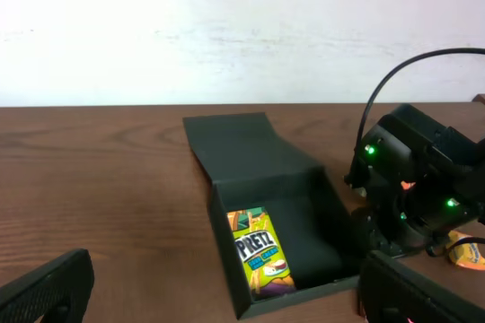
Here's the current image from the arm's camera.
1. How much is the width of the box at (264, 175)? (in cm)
roughly 21.6 centimeters
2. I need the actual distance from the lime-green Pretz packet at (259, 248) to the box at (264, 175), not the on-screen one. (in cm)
roughly 11.6 centimeters
